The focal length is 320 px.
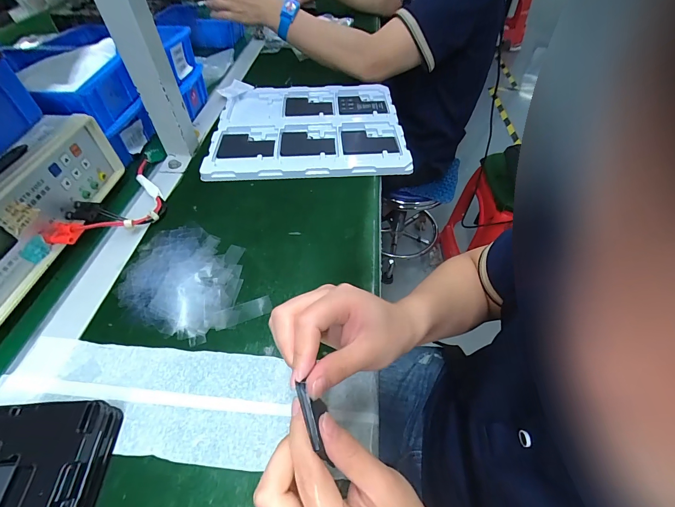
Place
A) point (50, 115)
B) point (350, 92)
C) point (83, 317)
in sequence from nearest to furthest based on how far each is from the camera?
1. point (83, 317)
2. point (50, 115)
3. point (350, 92)

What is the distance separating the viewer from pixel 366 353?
0.704 ft

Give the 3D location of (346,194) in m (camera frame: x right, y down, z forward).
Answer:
(0.013, -0.086, 0.462)

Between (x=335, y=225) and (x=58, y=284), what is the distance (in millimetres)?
331

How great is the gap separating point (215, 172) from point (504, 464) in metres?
0.48

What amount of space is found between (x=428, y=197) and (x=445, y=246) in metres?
0.47

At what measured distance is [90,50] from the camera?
1.404 feet

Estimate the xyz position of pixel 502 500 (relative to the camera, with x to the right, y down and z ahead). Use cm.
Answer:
(12.5, 18.7, 24.1)

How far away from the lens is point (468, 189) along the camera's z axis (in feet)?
3.77

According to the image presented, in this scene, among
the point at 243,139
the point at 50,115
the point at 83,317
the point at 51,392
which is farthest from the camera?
the point at 243,139

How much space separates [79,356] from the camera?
308 mm

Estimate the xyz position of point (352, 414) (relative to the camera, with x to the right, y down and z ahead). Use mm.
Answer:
(13, 139, 276)

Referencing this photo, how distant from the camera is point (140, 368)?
303mm

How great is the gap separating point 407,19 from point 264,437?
2.285 feet

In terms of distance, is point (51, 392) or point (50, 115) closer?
point (51, 392)

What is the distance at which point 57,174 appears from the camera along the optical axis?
370mm

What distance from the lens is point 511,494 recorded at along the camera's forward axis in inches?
9.28

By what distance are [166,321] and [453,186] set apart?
0.89 meters

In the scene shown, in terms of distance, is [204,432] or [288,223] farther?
[288,223]

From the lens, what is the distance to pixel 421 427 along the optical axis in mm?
443

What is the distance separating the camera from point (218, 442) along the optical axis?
0.27m

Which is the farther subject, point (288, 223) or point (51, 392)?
point (288, 223)

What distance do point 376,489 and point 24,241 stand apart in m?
0.41
